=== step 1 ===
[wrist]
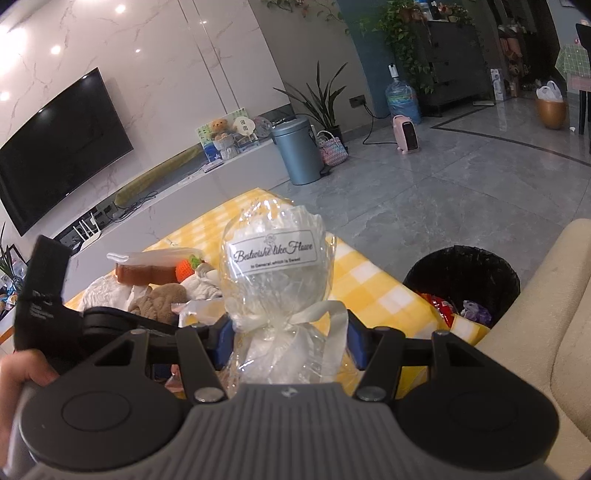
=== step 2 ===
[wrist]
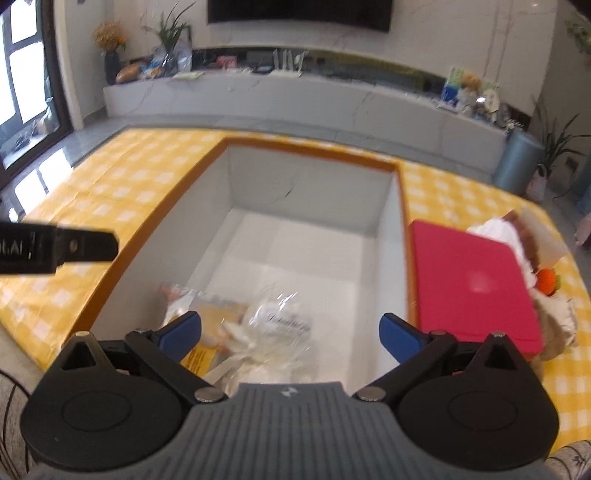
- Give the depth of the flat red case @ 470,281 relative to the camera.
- 171 mm.
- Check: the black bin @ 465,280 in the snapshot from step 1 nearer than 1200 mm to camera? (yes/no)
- Yes.
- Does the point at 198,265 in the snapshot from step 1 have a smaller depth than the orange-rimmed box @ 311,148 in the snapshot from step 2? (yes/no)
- No.
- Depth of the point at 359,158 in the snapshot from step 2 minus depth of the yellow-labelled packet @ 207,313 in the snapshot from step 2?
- 70 mm.
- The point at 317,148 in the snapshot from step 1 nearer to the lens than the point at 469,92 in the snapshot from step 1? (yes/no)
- Yes.
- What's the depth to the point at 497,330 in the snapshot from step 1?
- 238 mm.
